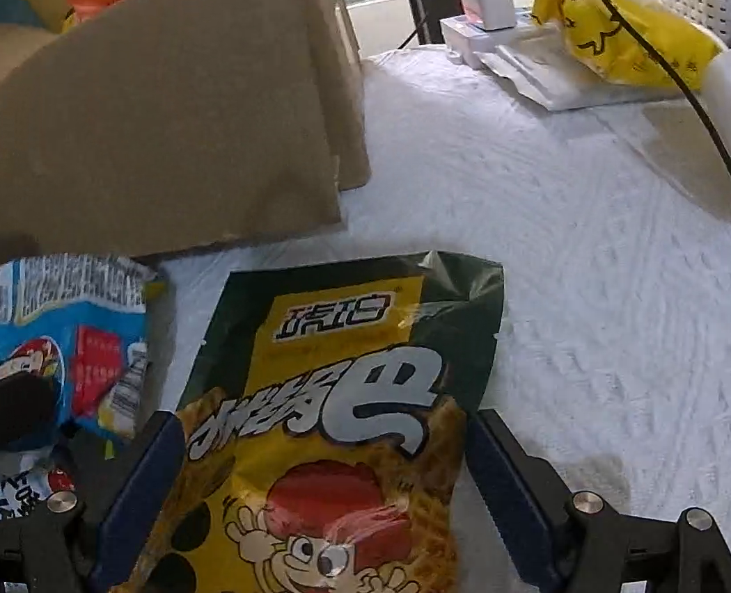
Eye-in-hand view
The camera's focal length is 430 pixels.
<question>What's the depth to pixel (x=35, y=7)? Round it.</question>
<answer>Depth: 27 centimetres.</answer>
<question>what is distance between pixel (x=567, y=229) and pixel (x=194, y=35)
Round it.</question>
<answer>It's about 16 centimetres.</answer>
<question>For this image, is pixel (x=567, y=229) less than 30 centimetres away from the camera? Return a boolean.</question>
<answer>true</answer>
